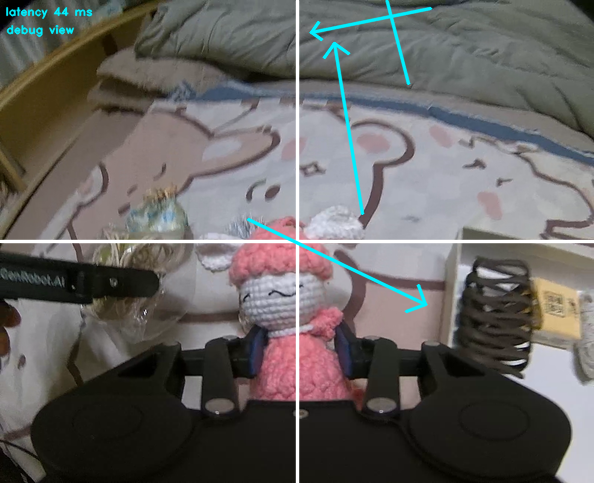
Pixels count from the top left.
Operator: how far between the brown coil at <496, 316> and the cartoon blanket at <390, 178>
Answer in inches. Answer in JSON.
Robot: {"result_in": 7.8}
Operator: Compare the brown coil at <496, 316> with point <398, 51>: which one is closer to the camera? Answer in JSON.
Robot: {"result": "brown coil at <496, 316>"}
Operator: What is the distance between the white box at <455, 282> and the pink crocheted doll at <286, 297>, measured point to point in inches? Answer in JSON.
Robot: {"result_in": 5.3}
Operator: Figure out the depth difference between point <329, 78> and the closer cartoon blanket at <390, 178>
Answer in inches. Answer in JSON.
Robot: {"result_in": 8.4}
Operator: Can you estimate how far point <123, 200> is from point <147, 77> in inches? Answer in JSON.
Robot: {"result_in": 15.2}
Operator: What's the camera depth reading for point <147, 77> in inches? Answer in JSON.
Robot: {"result_in": 19.4}
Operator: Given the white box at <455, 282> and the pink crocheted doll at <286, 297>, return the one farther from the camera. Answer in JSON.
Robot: {"result": "white box"}
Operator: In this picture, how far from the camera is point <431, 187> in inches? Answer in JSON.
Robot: {"result_in": 11.3}
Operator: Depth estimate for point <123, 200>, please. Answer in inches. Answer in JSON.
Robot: {"result_in": 14.5}
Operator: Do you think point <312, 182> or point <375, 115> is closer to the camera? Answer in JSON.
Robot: {"result": "point <312, 182>"}
